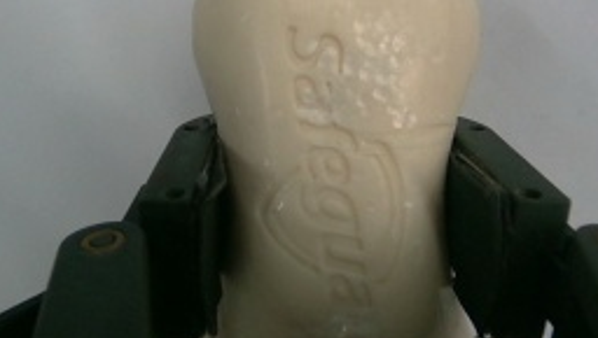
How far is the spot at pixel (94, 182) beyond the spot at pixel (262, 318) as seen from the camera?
~6.6 centimetres
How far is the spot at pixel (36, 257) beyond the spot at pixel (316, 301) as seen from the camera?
~6.9 centimetres
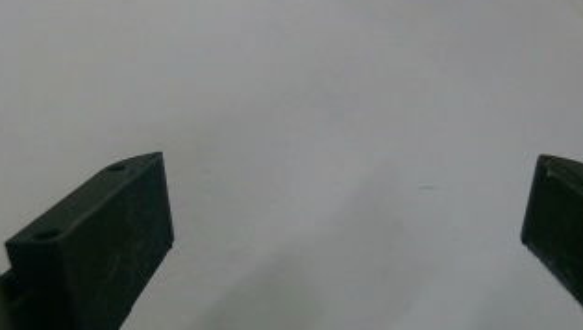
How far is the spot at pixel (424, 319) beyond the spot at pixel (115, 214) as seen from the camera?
~6.0 centimetres
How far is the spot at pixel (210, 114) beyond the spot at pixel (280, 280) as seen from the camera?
~4.0 centimetres
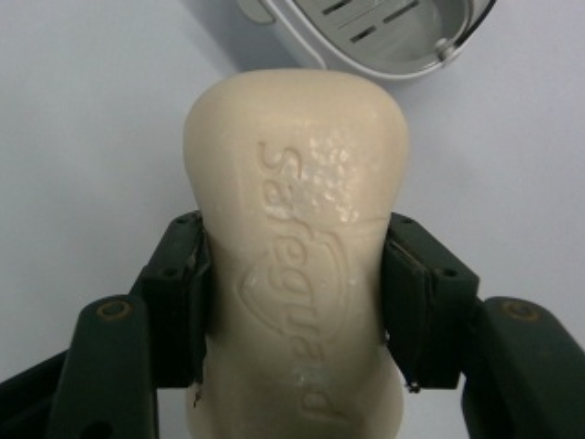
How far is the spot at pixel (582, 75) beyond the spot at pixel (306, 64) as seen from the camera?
~5.3 centimetres
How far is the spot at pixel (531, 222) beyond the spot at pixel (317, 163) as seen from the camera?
~13.3 centimetres
